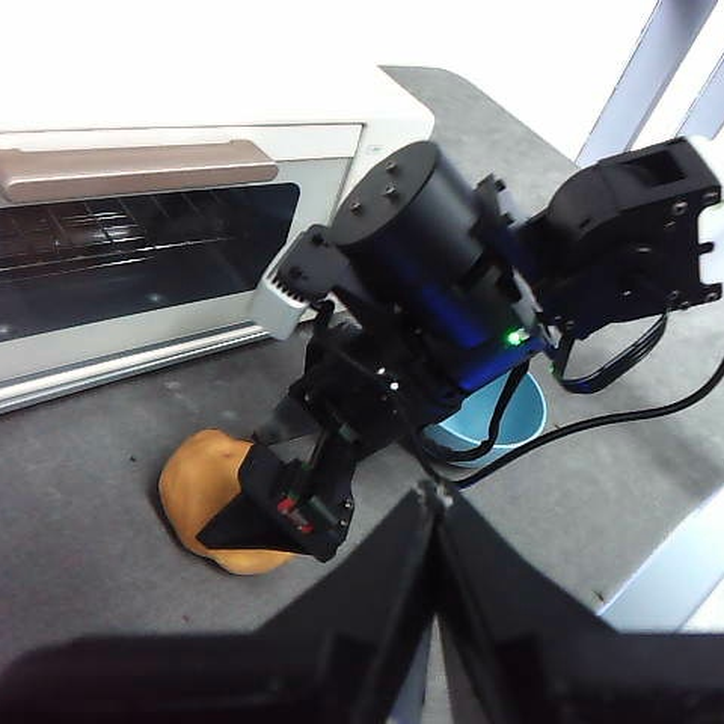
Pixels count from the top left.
Q1. Which way is the blue bowl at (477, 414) from the fingertips, left or right, and how far?
[a] 35 mm left
[b] 35 mm right
A1. b

Q2. Which way is the beige handle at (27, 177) from the gripper, left or right?
[a] right
[b] left
A2. b

Q3. What's the depth to the blue bowl?
[a] 561 mm
[b] 263 mm
[c] 123 mm
A3. a

Q4. In the direction the fingers point, how far is the beige handle ahead of the jaws?
[a] 190 mm
[b] 96 mm
A4. a

